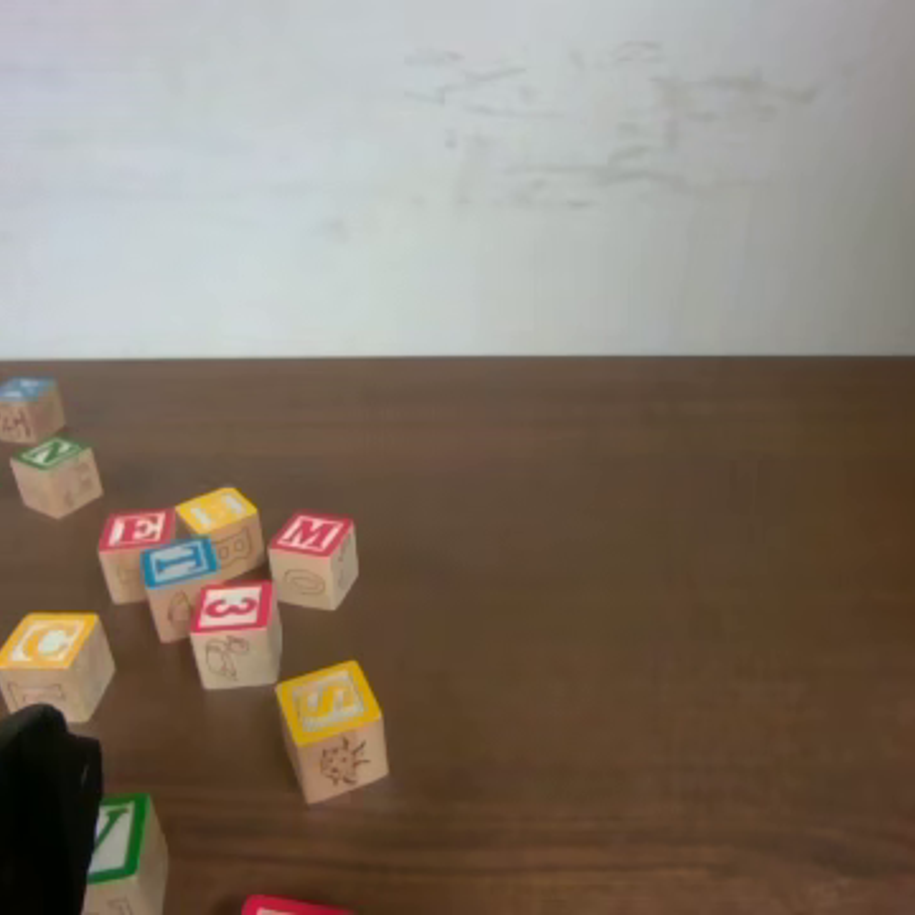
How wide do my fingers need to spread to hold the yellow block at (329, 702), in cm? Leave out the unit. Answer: 3.0
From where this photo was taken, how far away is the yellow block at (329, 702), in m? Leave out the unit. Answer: 0.287
